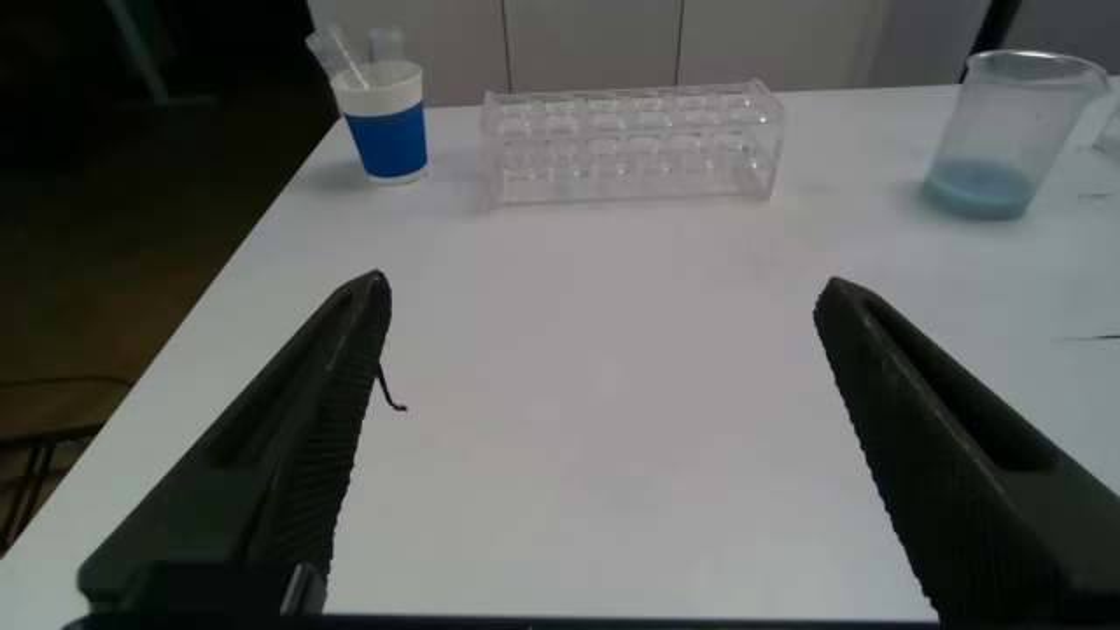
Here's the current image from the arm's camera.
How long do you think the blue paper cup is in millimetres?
104 millimeters
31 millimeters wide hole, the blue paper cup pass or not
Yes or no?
no
